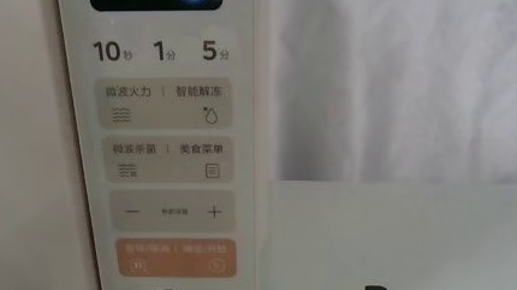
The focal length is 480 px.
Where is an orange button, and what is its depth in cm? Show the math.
Position in the image: (142, 256)
Opposite edges: (118, 258), (236, 258)
Span in pixels = 236 - 118 = 118 px
True span ≈ 5.8 cm
Distance = focal length · true span / span in pixels = 480 · 5.8 / 118 = 23.6 cm
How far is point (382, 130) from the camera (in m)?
0.563
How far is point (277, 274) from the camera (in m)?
0.359
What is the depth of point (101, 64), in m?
0.197
